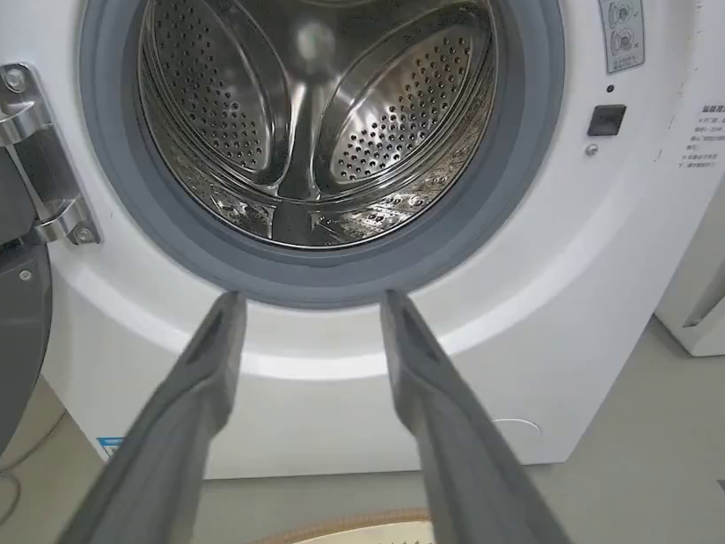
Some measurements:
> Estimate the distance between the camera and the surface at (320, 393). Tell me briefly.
46.1 cm.
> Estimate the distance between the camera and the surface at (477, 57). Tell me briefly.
35.3 cm.
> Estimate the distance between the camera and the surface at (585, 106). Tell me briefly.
32.3 cm.
